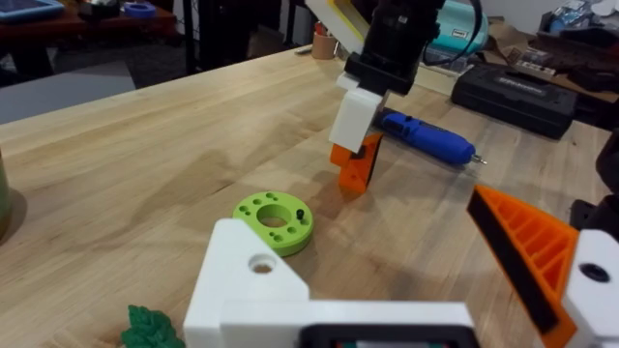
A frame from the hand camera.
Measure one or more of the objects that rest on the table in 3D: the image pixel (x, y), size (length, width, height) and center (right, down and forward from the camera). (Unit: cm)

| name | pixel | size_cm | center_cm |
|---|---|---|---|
| green round disc | [281, 219] | [8.5, 6.3, 2.7] | [-3.4, 5.3, 38.5] |

